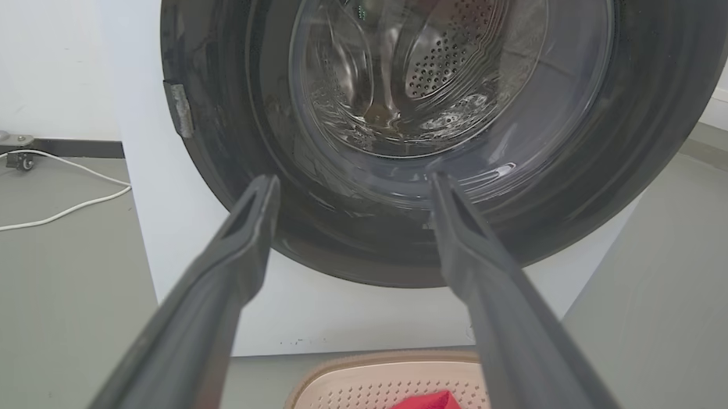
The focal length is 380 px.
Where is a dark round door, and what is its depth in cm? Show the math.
Pixel: (644, 88)
Endpoints: (165, 90), (712, 90)
Apparent size = 712 - 165 = 547 px
Actual size ~ 50.0 cm
Depth = focal length * actual size / apparent size = 380 * 50.0 / 547 = 34.7 cm
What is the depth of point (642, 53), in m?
0.350
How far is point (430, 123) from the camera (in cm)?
46.2
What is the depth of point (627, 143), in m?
0.396
